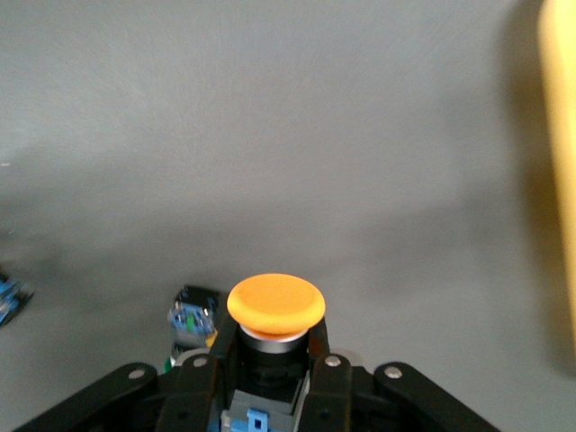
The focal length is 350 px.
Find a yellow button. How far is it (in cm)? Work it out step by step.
Location: (276, 305)
Edge pixels: (228, 306), (325, 306)
Size in pixels = 325 - 228 = 97 px
True size ≈ 4.1 cm
Depth = focal length · true size / size in pixels = 350 · 4.1 / 97 = 14.8 cm
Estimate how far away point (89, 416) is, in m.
0.092
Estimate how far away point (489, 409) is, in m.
0.333
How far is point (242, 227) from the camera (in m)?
0.285
